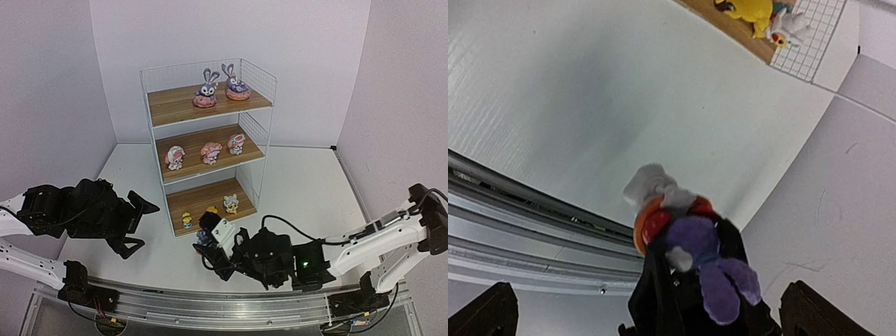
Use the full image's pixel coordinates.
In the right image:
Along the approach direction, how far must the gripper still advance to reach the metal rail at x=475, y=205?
11.6 centimetres
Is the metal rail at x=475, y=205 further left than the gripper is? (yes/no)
yes
